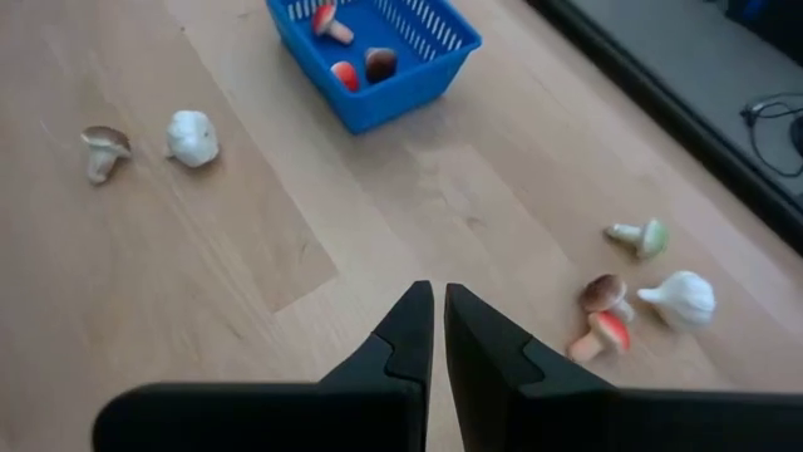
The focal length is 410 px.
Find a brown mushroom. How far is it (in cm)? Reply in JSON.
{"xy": [604, 294], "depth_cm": 26.1}
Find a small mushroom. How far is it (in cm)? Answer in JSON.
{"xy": [609, 337], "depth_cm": 24.8}
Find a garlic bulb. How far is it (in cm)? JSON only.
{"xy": [681, 299], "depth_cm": 25.2}
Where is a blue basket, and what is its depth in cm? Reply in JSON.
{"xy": [419, 26], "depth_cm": 32.9}
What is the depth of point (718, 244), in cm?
30.1
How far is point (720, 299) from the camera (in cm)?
28.2
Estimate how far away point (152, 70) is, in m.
0.32
